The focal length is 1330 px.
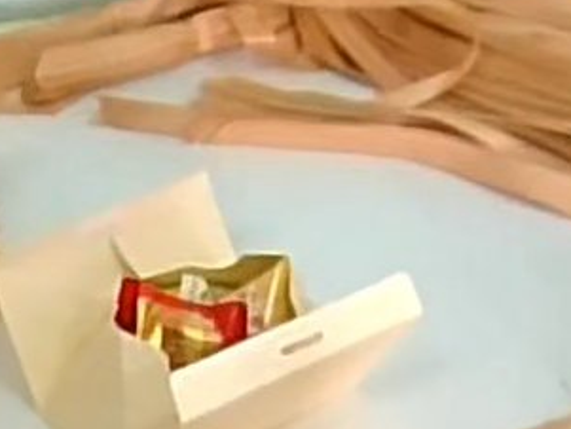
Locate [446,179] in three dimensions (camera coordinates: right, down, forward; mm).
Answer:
(88, -19, 750)

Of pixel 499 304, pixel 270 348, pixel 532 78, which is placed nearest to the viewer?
pixel 270 348

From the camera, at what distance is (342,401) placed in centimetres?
61.5

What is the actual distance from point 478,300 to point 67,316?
20.8 centimetres

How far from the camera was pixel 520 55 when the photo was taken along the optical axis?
33.34 inches

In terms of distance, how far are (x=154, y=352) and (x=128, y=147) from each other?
0.233m

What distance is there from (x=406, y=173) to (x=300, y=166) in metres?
0.059

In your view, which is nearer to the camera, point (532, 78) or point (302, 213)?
point (302, 213)

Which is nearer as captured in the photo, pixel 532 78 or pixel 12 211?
pixel 12 211

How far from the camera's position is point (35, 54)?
0.818m

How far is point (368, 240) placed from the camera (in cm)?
71.2

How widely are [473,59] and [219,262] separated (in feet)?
0.921

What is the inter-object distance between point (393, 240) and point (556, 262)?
0.270 ft

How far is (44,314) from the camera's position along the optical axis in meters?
0.601

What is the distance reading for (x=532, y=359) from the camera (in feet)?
2.132

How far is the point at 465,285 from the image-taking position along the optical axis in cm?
68.6

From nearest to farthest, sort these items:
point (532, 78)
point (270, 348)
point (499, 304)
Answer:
point (270, 348) < point (499, 304) < point (532, 78)

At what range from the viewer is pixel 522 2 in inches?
36.54

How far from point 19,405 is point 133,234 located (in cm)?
9.7

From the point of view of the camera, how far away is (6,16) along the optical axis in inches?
34.51

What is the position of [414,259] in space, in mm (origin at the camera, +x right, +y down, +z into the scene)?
(66, 23, 701)

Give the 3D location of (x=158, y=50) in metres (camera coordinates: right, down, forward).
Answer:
(-0.081, -0.105, 0.847)
